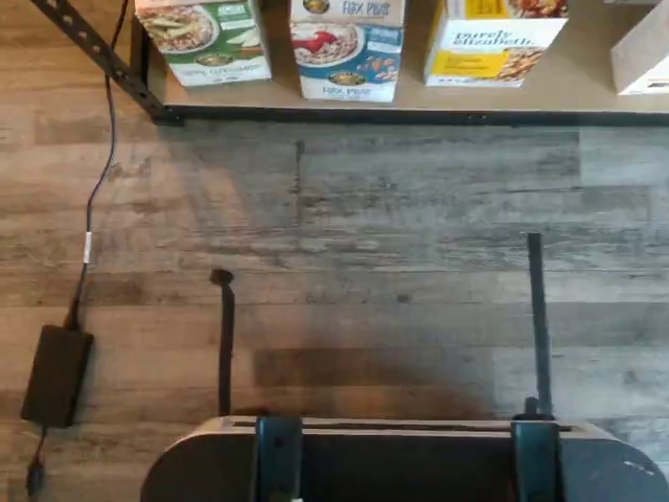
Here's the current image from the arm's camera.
- depth of point (652,415): 915 mm
- estimated 3D distance, point (343,303) to point (652,415): 474 mm
- farther from viewpoint point (343,303) vs point (641,41): point (343,303)
- distance from camera to point (601,445): 598 mm
- est. distance point (601,445) to point (483,108): 484 mm
- distance camera to point (483,108): 884 mm
- depth at point (325,345): 933 mm
